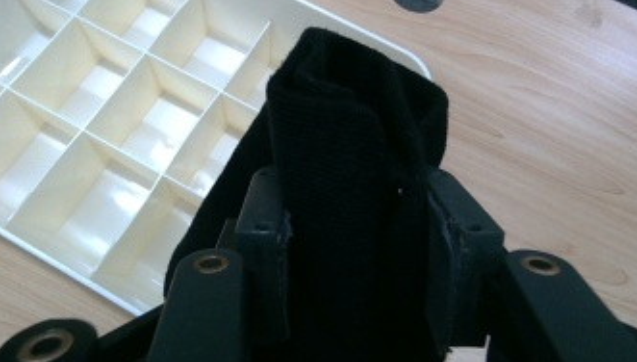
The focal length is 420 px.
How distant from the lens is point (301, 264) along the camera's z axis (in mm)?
85

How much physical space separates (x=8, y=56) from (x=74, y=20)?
0.253 ft

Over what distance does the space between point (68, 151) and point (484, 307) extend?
9.71 inches

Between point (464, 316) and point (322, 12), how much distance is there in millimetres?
219

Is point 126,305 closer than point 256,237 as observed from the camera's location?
No

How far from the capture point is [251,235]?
0.072m

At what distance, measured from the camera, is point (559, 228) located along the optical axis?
0.992 ft

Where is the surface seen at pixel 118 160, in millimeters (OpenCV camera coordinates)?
(-136, -14, 281)

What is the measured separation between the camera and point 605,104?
0.338m

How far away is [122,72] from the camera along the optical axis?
0.309 meters

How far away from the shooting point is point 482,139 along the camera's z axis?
32.0 cm

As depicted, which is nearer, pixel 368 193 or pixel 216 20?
pixel 368 193

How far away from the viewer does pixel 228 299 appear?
0.061m

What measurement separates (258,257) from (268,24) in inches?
9.43

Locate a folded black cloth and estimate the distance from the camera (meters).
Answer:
(353, 160), 0.077 meters

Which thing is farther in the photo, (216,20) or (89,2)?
(216,20)

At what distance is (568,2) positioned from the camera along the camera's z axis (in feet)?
1.212

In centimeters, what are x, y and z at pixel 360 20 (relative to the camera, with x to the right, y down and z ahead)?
(3.5, -13.5, 34.6)
